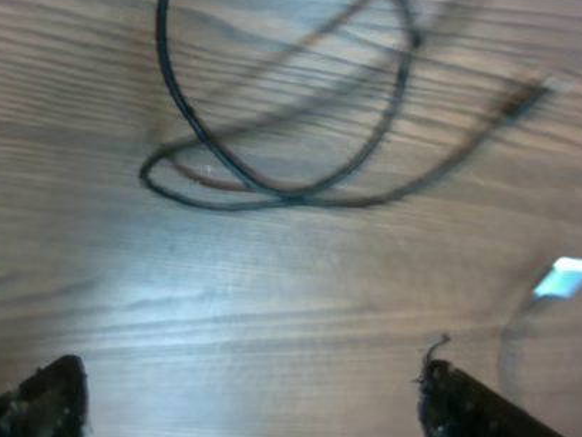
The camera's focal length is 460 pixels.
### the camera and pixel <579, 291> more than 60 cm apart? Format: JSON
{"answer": false}

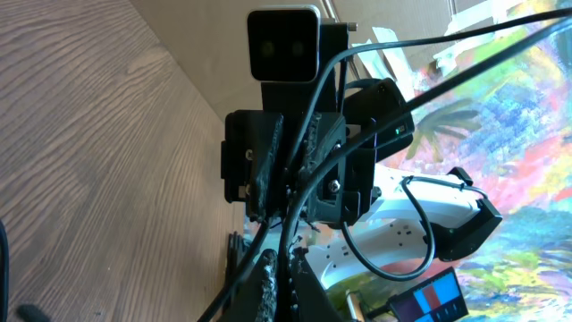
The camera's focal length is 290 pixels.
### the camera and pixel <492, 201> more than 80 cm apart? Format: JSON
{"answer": true}

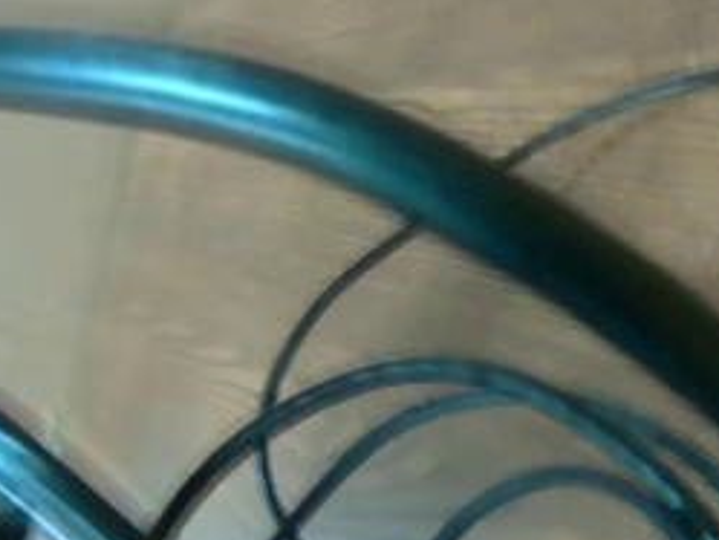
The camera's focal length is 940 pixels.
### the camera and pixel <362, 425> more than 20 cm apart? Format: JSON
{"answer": true}

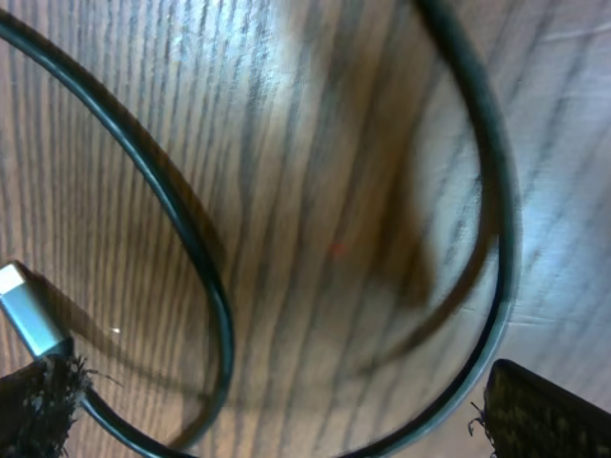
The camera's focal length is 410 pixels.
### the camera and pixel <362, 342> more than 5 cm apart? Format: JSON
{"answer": true}

